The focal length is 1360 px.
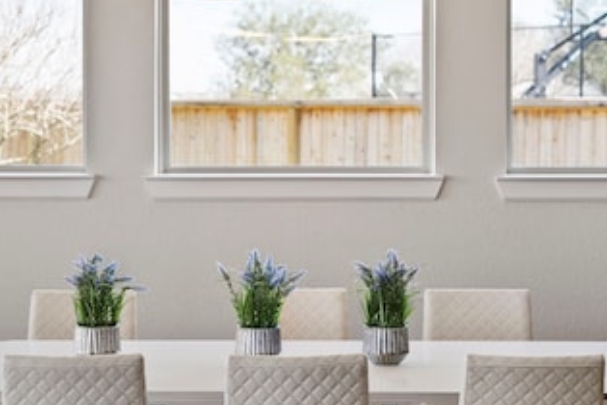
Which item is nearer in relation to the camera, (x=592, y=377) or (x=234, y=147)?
(x=592, y=377)

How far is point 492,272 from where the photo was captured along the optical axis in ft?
18.4

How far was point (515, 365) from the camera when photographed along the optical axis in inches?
137

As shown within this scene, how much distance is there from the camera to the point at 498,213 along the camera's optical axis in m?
5.56

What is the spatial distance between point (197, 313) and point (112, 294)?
1436 millimetres

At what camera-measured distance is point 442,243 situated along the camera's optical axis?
219 inches

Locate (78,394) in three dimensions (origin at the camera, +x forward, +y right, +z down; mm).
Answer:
(3497, -577, 490)

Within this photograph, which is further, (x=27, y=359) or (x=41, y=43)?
(x=41, y=43)

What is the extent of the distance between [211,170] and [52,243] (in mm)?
712

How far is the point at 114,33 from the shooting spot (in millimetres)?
5511

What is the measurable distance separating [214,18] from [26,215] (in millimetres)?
1124

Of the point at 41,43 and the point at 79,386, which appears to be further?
the point at 41,43

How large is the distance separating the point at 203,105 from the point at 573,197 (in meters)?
1.56

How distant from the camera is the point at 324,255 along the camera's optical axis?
5.57 meters

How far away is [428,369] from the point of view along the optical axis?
410cm

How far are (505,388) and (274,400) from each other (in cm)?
59

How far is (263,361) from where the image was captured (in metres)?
3.46

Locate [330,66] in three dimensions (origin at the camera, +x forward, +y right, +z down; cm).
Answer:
(570, 11, -57)

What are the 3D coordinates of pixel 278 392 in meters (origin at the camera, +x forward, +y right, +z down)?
(3.49, -0.06, 0.48)

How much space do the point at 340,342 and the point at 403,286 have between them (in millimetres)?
550

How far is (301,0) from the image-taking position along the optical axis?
5706mm
